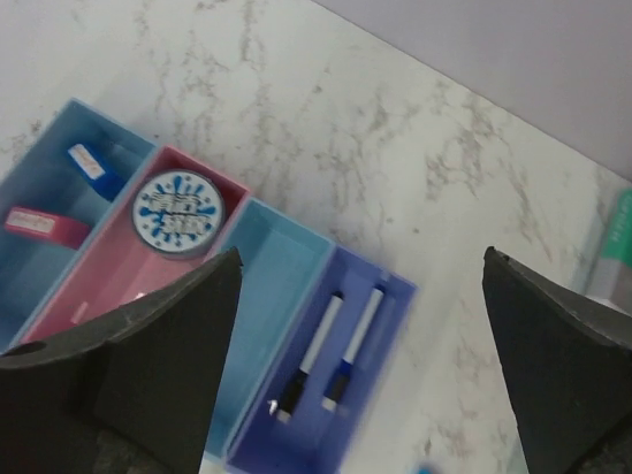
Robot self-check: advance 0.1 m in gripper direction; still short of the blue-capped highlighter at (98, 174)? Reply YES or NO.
YES
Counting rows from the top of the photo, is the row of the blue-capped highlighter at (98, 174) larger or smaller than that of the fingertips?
smaller
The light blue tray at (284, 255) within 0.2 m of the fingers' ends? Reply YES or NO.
NO
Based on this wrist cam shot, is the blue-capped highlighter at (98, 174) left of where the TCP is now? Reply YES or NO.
YES
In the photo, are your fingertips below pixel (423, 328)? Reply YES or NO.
NO
